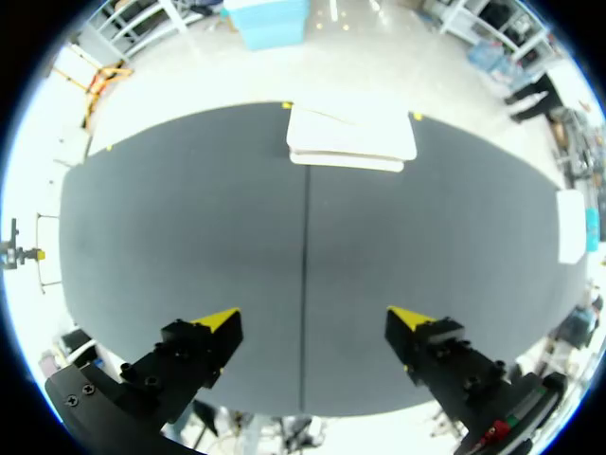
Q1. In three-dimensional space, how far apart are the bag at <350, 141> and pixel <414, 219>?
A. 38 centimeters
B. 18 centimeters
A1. B. 18 centimeters

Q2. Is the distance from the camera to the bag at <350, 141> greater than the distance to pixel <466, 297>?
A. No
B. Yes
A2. A. No

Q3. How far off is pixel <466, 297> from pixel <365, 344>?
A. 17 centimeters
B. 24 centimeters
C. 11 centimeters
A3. B. 24 centimeters

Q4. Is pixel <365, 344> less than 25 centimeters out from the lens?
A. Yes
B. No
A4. B. No

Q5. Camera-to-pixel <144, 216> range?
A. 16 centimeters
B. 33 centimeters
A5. B. 33 centimeters

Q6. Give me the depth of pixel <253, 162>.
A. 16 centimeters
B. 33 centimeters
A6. B. 33 centimeters

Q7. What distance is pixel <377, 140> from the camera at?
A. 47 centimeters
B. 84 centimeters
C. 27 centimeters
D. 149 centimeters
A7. C. 27 centimeters

